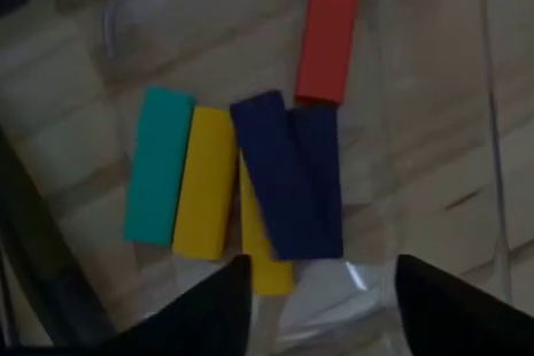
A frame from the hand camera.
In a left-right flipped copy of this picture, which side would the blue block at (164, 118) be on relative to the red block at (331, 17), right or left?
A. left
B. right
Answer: B. right
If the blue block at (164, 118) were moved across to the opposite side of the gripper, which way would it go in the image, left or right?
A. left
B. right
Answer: B. right
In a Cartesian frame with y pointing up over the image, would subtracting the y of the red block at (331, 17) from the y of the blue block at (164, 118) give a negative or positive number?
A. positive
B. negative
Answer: B. negative
